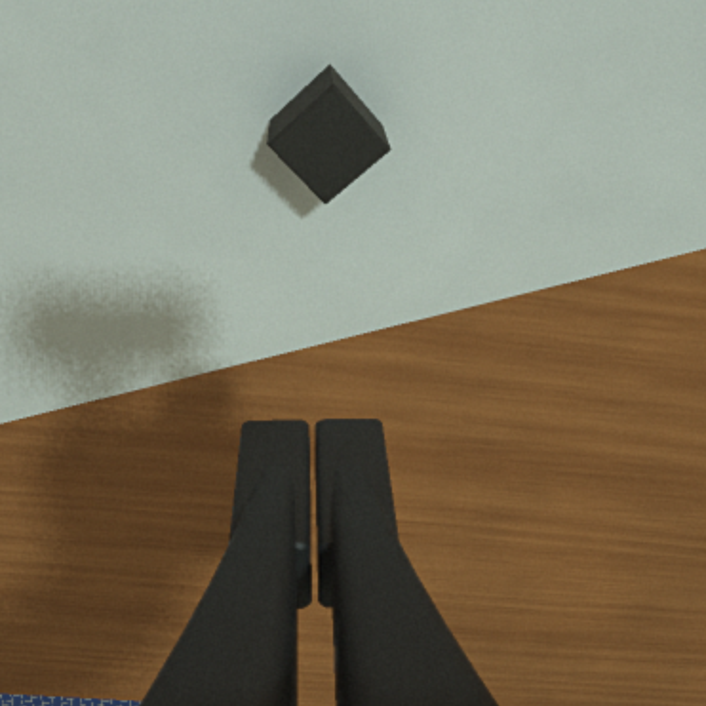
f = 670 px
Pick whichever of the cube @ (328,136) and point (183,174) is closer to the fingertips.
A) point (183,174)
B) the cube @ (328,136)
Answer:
B) the cube @ (328,136)
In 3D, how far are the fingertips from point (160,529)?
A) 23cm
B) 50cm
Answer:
A) 23cm
